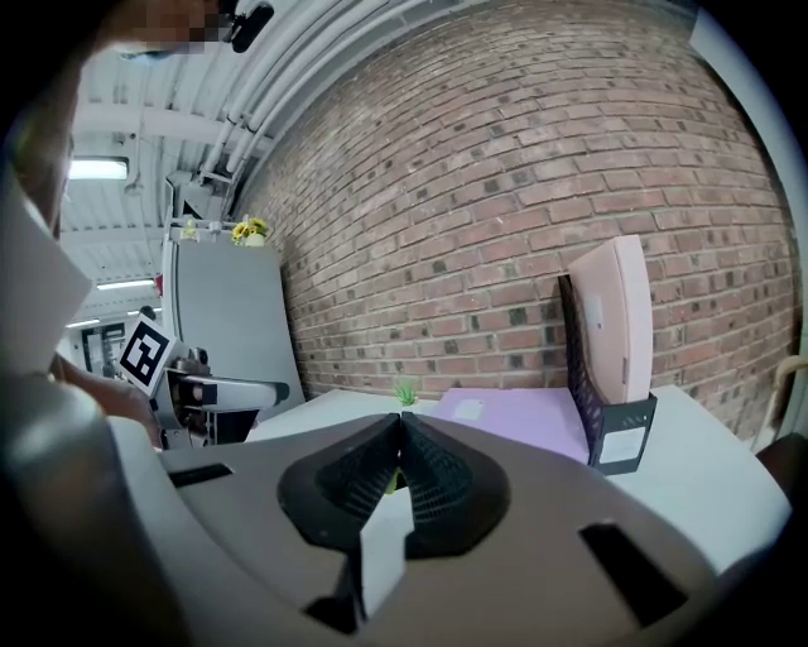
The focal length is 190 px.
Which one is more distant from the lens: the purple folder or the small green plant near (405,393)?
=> The small green plant is the farther one.
